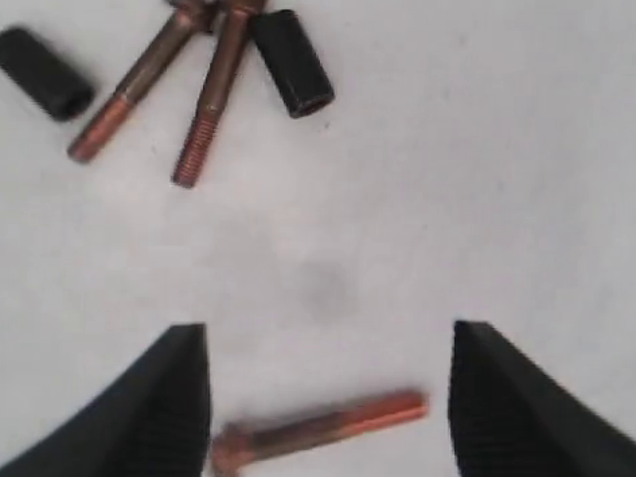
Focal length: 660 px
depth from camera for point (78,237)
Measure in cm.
From the lens, point (78,237) is about 23.1 cm away.

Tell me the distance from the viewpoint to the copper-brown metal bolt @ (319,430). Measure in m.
The copper-brown metal bolt @ (319,430) appears at a camera distance of 0.228 m.

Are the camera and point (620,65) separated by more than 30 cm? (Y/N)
N

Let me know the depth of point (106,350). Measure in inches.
From where the picture was taken, point (106,350) is about 9.1 in away.

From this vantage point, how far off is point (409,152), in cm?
Point (409,152) has a depth from the camera of 22.3 cm.

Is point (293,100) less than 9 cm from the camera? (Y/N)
N

